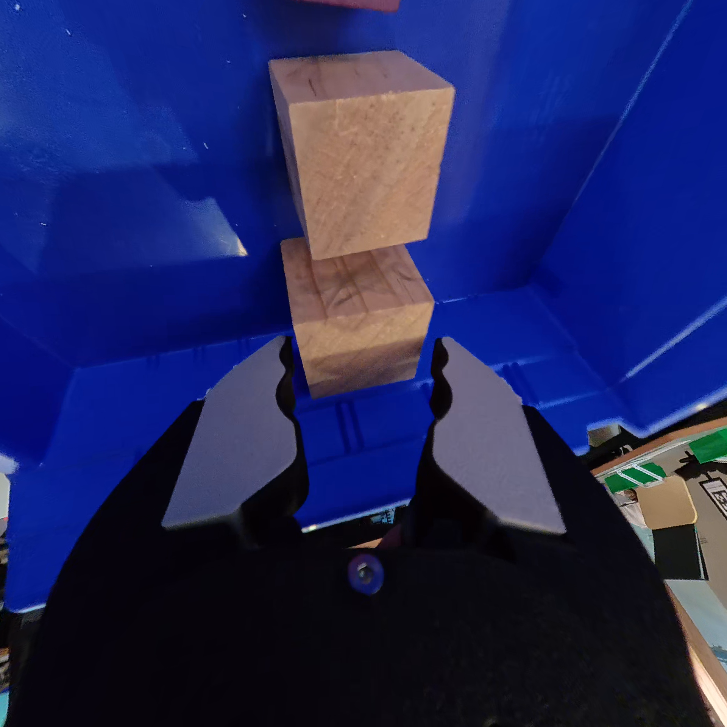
The distance between the lens and the spot at (417, 176) is 0.086 metres.
The range from the camera to the deep blue plastic bin seen at (117, 196) is 0.104 metres.
The image puts the spot at (471, 283) at a depth of 0.182 metres.
